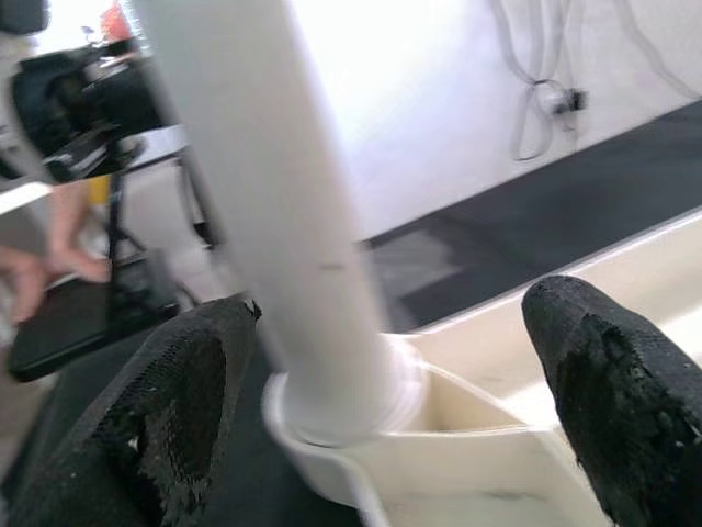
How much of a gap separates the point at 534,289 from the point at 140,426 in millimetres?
85

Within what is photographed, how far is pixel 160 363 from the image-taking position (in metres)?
0.067

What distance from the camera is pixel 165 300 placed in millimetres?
972

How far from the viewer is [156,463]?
67 millimetres

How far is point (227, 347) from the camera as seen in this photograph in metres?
0.077

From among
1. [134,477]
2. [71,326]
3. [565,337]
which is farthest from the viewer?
[71,326]

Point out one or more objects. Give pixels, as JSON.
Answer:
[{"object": "leg", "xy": [263, 220]}]

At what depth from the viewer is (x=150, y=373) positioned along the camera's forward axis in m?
0.067

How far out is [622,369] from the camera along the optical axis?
0.065m

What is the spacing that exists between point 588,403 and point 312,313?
0.443 ft

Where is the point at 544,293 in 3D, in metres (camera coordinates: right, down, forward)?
(0.042, 0.008, 0.098)

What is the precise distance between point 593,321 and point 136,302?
3.374 feet

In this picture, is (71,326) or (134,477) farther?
(71,326)

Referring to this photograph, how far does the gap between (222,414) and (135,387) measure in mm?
21

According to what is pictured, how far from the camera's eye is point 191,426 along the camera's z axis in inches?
2.91

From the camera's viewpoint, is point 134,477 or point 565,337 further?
point 565,337

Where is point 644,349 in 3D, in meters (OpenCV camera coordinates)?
(0.044, 0.014, 0.066)

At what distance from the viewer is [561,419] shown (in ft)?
0.262
